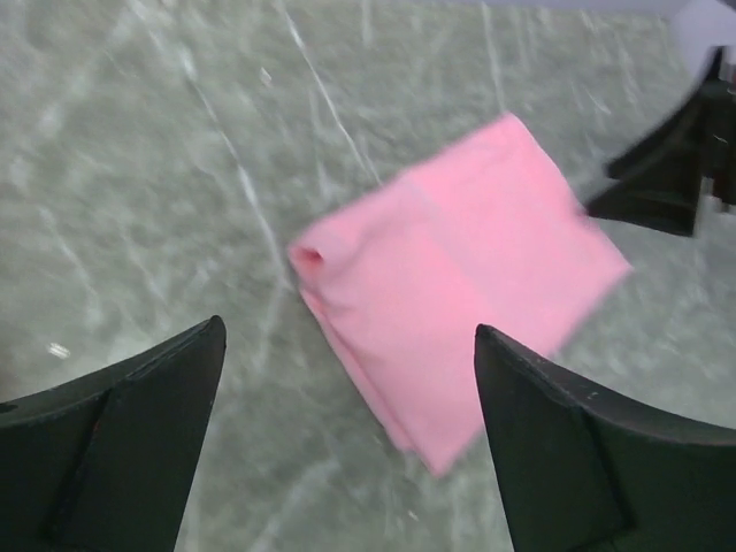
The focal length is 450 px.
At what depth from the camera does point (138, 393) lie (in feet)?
0.308

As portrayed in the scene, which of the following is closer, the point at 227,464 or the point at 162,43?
the point at 227,464

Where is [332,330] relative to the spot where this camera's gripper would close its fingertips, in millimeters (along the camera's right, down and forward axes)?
(-18, 19, 169)

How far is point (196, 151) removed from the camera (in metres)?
0.333

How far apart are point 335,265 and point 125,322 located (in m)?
0.139

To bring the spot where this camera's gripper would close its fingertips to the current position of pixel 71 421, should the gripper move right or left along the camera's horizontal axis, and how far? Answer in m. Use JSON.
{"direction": "left", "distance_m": 0.043}

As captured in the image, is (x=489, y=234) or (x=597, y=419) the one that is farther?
(x=489, y=234)

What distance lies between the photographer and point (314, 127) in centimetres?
37.6

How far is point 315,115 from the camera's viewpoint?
379 millimetres

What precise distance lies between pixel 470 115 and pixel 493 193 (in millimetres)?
99

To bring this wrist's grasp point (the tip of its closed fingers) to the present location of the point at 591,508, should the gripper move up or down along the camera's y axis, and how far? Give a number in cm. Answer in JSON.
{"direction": "down", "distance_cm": 1.9}

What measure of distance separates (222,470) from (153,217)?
175 mm

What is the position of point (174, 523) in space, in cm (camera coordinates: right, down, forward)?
(-4.9, 6.2, 11.3)

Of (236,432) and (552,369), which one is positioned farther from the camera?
(236,432)

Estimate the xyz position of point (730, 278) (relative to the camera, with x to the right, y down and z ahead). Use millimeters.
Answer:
(431, 0, 526)

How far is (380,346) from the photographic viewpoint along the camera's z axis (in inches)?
12.49

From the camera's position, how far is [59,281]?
0.914 ft

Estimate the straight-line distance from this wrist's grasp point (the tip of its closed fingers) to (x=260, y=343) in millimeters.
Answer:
178

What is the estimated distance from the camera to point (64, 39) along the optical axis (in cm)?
32.0

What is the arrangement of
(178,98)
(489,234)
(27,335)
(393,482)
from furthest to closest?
(489,234)
(178,98)
(393,482)
(27,335)

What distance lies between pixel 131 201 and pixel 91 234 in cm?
3.4

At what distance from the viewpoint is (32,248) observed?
27.8 centimetres

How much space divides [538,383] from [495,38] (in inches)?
19.65

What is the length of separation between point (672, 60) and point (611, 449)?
74.4 cm

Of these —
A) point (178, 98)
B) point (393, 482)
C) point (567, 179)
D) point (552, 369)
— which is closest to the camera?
point (552, 369)

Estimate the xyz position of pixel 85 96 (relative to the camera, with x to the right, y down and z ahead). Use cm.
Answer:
(-19.9, -12.9, 31.5)

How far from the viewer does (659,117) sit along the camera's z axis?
22.22 inches
